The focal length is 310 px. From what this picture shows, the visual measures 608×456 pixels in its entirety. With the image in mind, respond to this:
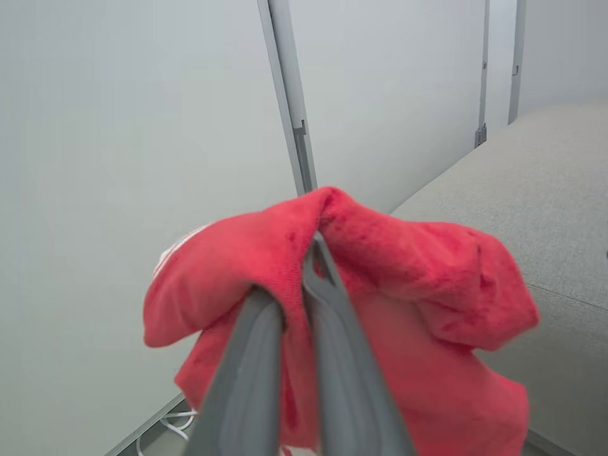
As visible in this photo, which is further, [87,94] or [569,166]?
[569,166]

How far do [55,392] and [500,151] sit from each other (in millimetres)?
963

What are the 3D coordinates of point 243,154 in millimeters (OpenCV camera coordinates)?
(-121, -150, 620)

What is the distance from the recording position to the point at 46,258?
0.43 metres

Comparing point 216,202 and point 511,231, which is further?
point 216,202

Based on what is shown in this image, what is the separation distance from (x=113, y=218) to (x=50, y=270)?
4.42 inches

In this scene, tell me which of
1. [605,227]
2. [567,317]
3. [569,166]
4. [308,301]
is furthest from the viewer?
[569,166]

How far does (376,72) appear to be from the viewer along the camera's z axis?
0.84 metres

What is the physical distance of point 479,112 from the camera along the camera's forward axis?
54.72 inches

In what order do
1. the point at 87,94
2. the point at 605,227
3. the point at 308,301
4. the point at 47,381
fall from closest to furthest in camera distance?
the point at 308,301, the point at 605,227, the point at 87,94, the point at 47,381

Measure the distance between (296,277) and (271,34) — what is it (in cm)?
65.8

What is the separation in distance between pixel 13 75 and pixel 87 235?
0.23 meters

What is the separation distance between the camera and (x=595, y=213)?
0.41 meters

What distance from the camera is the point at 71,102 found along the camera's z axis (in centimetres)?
41.0

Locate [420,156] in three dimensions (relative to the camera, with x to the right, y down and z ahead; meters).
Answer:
(0.430, -0.265, 1.123)

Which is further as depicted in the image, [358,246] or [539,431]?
[539,431]

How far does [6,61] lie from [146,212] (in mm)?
263

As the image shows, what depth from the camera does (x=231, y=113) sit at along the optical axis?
581 mm

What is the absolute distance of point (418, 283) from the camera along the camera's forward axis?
3.69 inches

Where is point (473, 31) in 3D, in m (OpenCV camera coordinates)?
(0.677, -0.783, 1.180)

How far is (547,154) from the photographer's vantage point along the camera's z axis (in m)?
0.59

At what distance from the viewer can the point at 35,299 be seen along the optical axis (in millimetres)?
435

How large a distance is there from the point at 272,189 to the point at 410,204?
0.971 ft
